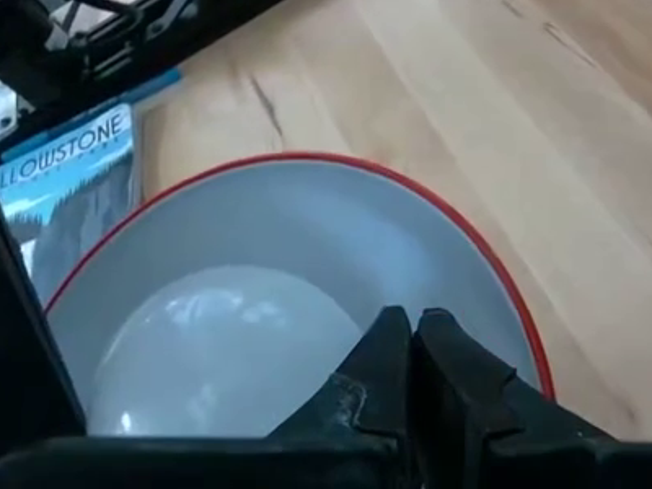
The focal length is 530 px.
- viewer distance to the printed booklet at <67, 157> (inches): 15.0
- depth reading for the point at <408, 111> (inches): 11.4
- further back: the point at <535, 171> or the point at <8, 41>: point at <8, 41>
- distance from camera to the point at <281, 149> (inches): 12.4
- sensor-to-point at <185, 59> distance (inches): 15.5
